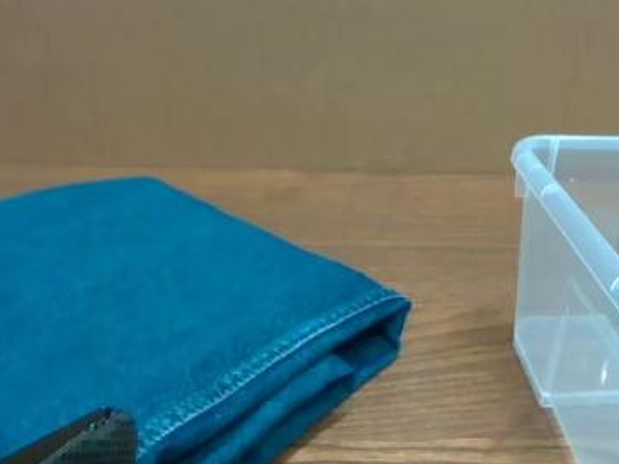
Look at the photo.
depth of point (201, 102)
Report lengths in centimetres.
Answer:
61.2 cm
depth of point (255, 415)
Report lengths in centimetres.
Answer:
25.9 cm
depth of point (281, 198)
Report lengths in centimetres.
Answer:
56.9 cm
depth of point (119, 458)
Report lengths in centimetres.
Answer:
9.6 cm
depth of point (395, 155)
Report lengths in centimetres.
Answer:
61.9 cm
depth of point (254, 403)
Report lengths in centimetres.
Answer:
25.7 cm
